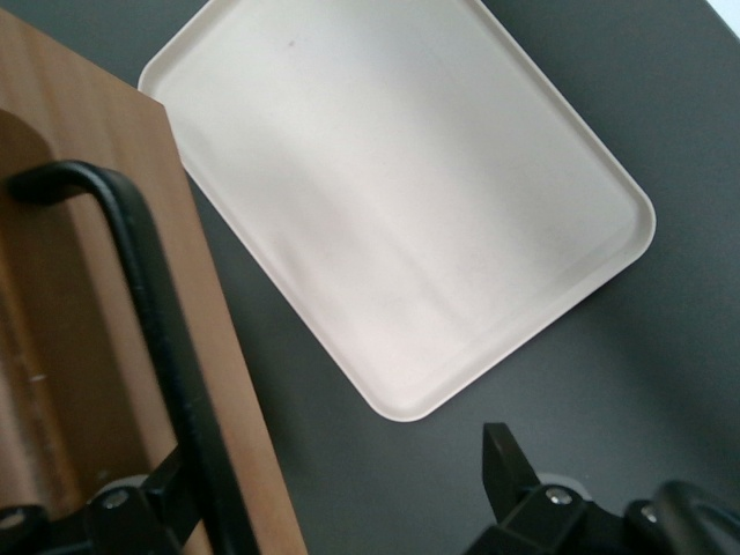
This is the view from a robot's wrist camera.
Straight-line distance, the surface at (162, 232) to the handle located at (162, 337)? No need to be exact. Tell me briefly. roughly 9 cm
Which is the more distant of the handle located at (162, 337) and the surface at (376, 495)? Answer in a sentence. It would be the surface at (376, 495).
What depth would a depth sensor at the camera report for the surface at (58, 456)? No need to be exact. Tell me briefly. Approximately 12 cm.
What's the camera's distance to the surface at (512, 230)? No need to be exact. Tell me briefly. 35 cm or so.
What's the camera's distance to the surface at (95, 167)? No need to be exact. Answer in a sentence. The depth is 12 cm.
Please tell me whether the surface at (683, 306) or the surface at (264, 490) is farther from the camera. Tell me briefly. Probably the surface at (683, 306).
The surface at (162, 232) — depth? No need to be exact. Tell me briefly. 19 cm or so.
